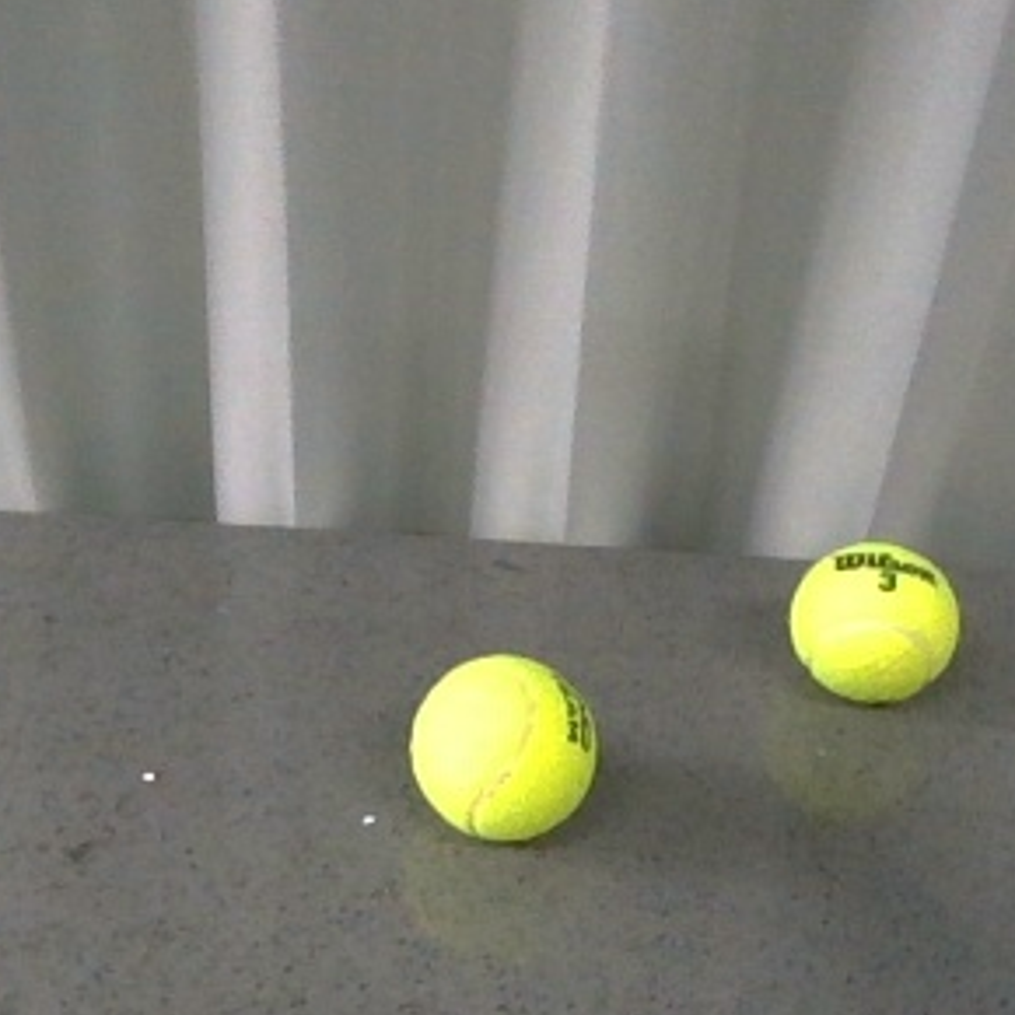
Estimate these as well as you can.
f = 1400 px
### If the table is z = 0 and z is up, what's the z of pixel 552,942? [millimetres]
It's 0 millimetres up.

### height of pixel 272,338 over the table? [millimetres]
It's 108 millimetres up.

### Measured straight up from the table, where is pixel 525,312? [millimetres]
It's 126 millimetres up.

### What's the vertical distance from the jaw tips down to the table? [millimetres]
I'd estimate 265 millimetres.

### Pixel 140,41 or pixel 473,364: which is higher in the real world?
Pixel 140,41 is higher.

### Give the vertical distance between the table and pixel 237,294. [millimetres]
Its height is 126 millimetres.

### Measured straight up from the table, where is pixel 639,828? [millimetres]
It's 0 millimetres up.

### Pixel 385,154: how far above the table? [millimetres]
It's 193 millimetres up.

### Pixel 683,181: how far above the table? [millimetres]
Its height is 191 millimetres.

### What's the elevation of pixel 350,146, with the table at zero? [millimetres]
Its height is 198 millimetres.

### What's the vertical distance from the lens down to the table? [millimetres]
It's 334 millimetres up.

